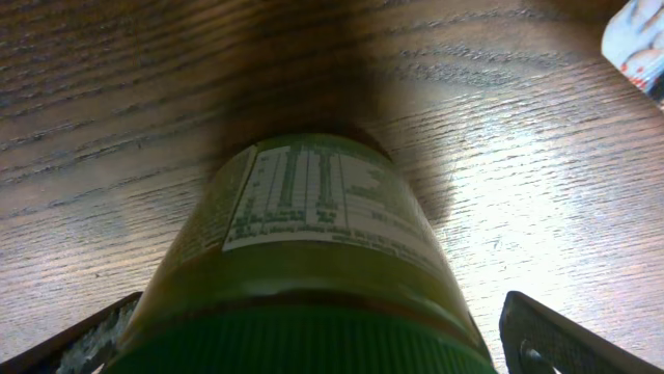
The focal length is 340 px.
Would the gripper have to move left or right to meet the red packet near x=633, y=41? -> right
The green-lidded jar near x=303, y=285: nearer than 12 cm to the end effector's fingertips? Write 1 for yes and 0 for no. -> 1
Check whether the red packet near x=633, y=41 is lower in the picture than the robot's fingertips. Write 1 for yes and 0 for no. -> 0
